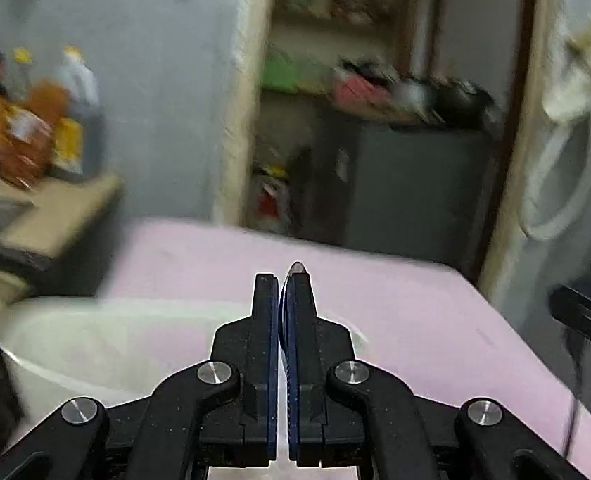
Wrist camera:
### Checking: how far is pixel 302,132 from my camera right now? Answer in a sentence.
The z-distance from the camera to pixel 302,132 is 213.1 centimeters.

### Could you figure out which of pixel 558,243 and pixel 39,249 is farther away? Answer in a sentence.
Of the two, pixel 558,243 and pixel 39,249, the farther is pixel 558,243.

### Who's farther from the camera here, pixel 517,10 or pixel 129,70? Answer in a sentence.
Of pixel 517,10 and pixel 129,70, the more distant from the viewpoint is pixel 517,10.

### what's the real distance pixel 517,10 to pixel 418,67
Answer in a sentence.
Taking depth into account, pixel 517,10 and pixel 418,67 are 79.5 centimeters apart.

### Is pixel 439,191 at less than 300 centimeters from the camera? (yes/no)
Yes.

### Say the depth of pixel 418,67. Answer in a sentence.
The camera is separated from pixel 418,67 by 191.6 centimeters.

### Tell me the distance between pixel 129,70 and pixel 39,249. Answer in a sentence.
A string stretched from pixel 129,70 to pixel 39,249 would measure 43.3 centimeters.

